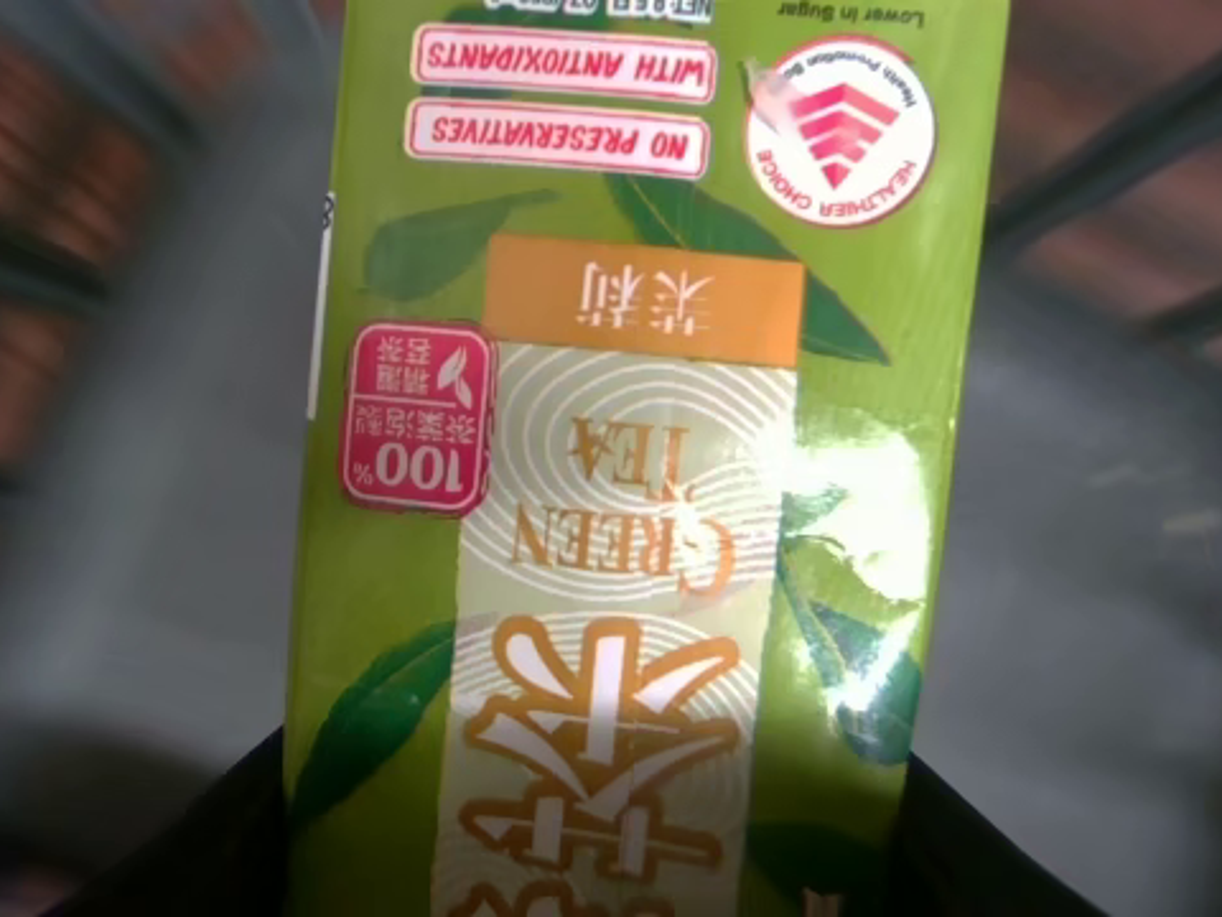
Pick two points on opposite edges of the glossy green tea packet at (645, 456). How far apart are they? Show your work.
Actual size ~ 5.1 cm
Edge pixels: (311, 431), (948, 479)
Size in pixels = sqrt((948 - 311)**2 + (479 - 431)**2) = 639 px
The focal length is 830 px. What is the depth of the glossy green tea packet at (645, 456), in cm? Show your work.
Distance from the camera = focal length * actual size / size in pixels = 830 * 5.1 / 639 = 6.6 cm
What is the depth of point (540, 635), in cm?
6.5
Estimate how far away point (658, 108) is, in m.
0.067
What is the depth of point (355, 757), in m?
0.067
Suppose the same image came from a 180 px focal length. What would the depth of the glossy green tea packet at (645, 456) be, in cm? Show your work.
Distance from the camera = focal length * actual size / size in pixels = 180 * 5.1 / 639 = 1.4 cm
